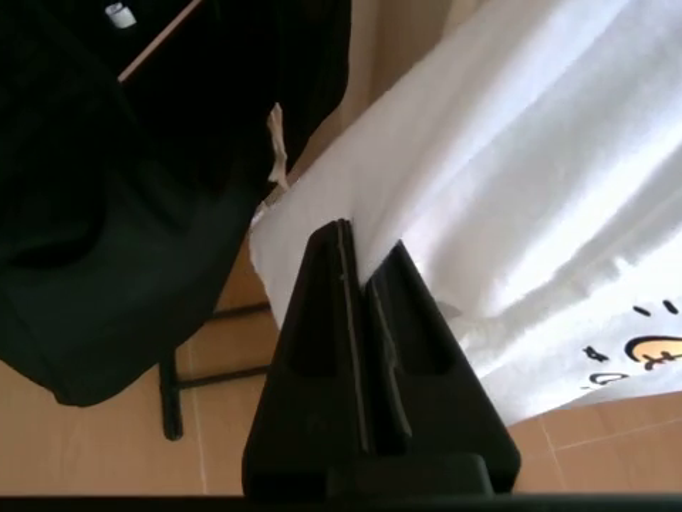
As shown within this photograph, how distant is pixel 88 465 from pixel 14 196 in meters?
1.05

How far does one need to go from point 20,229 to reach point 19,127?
0.202 ft

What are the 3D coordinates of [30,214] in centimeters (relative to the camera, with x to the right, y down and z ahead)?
(-17.6, -2.4, 25.1)

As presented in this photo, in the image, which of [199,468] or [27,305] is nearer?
[27,305]

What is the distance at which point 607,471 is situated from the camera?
3.361ft

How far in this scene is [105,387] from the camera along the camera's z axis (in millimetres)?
470

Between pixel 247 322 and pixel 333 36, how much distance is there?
0.90 metres

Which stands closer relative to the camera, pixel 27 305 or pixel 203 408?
pixel 27 305

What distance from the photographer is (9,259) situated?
25.7 cm

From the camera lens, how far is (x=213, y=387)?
1142mm

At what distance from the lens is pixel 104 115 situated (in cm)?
23.9

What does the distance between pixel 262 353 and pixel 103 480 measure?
466mm

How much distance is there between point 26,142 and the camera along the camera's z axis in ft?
0.75

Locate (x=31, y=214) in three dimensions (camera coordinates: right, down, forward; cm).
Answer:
(-17.5, -2.4, 25.2)

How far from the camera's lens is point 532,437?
41.54 inches

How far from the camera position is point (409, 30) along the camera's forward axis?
2.793 ft

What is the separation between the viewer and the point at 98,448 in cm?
107.0

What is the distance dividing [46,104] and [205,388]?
102.3 cm

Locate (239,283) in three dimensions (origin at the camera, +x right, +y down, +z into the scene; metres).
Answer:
(-0.280, 0.074, 1.262)

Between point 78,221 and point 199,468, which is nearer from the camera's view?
point 78,221

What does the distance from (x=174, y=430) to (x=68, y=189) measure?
0.99 meters
